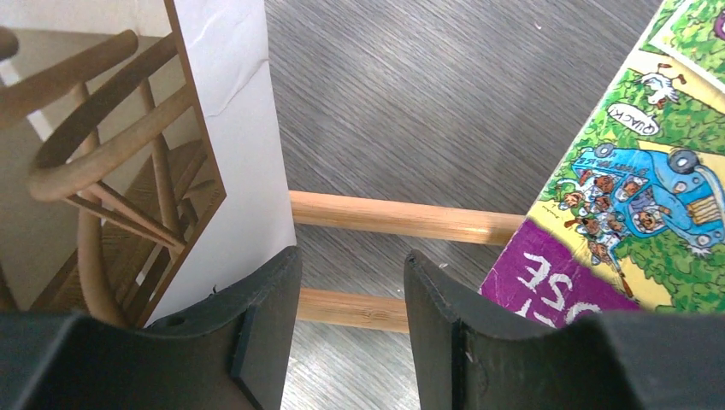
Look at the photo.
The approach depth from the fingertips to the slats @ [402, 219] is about 0.024 metres.
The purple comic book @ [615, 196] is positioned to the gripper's right.
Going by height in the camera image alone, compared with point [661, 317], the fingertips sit higher.
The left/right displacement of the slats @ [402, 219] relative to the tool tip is 0.023 metres right.
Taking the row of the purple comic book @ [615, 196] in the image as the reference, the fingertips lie below it.
